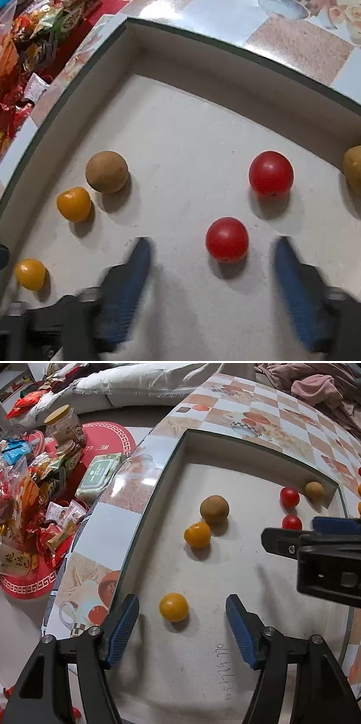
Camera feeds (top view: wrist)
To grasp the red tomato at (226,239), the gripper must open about 2 cm.
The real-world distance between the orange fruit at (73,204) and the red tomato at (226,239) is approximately 9 cm.
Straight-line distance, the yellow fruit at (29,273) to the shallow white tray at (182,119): 14 cm.
